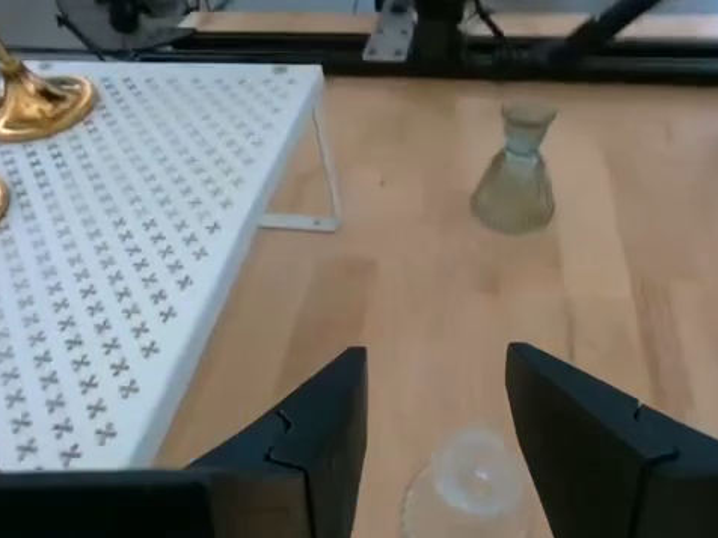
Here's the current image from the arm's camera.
Please tell me if, in the camera image, the end effector must shift up or down to be aimed at the gold candlestick near column 39, row 106.
=> Up
State the lateral offset of the gold candlestick near column 39, row 106 with respect to the gripper tips. Use inches.
=> 8 in to the left
How far does the hand have to reach forward to get level with the gold candlestick near column 39, row 106? Use inches.
=> ~8 in
